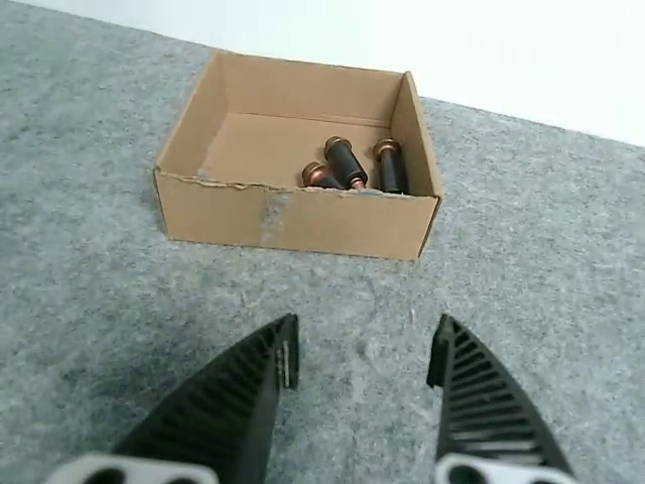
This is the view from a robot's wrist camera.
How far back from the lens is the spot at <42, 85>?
37.0 centimeters

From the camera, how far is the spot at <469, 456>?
7.9 centimeters

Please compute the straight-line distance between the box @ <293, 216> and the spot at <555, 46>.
28.5 centimeters

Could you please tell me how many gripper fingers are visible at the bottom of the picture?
There are two gripper fingers visible.

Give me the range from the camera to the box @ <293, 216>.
24.5 centimeters

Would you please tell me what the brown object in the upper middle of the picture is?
It is an open cardboard box.

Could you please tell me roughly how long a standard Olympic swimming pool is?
About 50 metres

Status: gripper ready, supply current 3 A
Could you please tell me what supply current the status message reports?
The reported supply current is 3 A.

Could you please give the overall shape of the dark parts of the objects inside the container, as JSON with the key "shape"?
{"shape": "cylindrical"}

